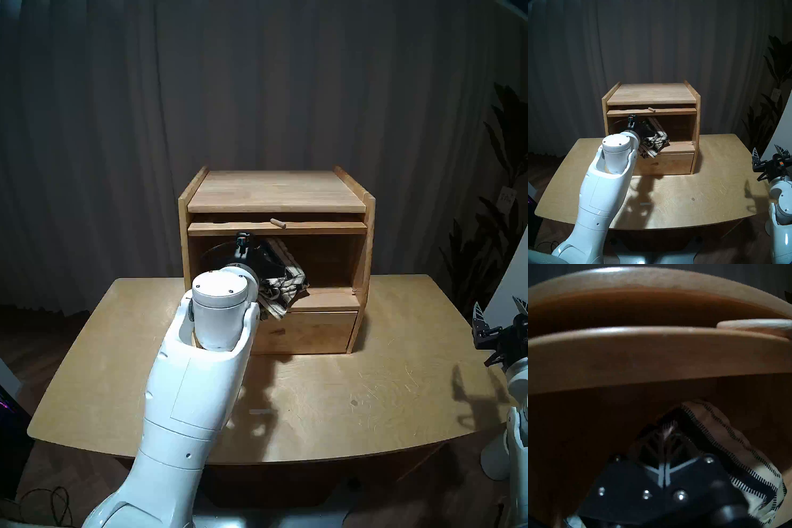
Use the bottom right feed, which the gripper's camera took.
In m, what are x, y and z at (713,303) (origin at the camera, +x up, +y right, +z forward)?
(0.055, 0.031, 0.069)

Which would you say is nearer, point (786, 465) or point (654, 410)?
point (786, 465)

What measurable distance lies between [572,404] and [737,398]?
0.37 m

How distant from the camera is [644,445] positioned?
0.306 feet

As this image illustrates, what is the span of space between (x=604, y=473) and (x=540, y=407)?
14.0 centimetres

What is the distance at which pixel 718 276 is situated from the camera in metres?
0.73

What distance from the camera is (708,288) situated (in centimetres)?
6.1

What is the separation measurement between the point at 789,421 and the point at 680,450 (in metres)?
0.23

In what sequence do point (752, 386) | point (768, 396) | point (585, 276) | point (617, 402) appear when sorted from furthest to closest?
point (617, 402) > point (752, 386) > point (768, 396) > point (585, 276)

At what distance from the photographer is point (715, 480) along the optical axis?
0.06 metres

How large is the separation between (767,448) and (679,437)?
0.20m

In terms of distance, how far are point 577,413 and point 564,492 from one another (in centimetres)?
13.3

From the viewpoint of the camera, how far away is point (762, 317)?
0.262 feet

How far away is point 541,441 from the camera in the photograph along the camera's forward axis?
0.438 feet

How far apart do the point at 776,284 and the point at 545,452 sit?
171.5 centimetres

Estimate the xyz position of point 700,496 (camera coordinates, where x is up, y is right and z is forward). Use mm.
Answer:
(-43, 17, 50)

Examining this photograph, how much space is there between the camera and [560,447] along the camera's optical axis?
0.17 m

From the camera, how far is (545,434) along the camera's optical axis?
0.471ft

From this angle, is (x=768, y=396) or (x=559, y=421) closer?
(x=559, y=421)

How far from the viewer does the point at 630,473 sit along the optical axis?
0.219 feet

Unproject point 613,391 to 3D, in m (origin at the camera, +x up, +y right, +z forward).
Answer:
(0.011, -0.112, 0.318)

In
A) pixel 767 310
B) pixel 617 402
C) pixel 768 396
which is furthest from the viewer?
pixel 617 402
